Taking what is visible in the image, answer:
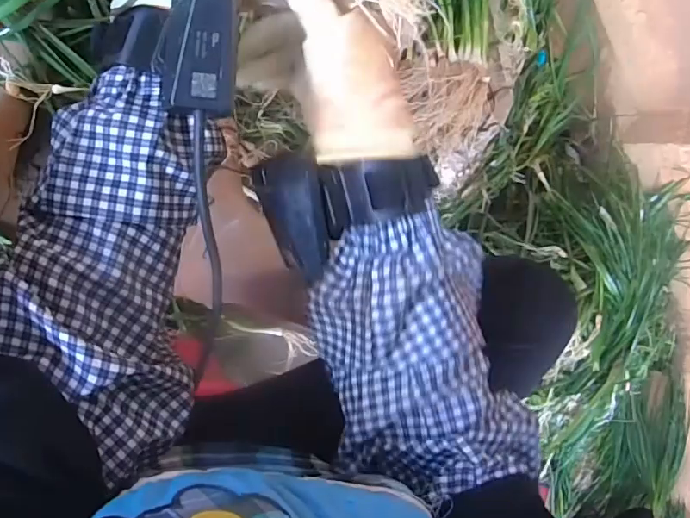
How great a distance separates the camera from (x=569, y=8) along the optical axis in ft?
3.601

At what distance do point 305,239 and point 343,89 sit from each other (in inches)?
3.30

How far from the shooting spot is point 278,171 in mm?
279

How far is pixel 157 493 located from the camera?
18.7cm

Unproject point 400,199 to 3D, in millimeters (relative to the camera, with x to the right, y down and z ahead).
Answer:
(30, -31, 285)

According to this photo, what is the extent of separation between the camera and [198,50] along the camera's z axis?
0.213m

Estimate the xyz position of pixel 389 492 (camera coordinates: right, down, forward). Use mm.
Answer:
(25, 112, 237)

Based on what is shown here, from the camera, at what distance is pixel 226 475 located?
0.680 feet

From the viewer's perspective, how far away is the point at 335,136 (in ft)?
0.931

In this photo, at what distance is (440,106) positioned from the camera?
0.681 metres

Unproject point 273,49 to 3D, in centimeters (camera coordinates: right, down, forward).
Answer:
(-4.0, -12.2, 29.2)

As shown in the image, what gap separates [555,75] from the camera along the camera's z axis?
1085 mm

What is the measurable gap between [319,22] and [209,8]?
75mm

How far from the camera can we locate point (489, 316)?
1.600ft
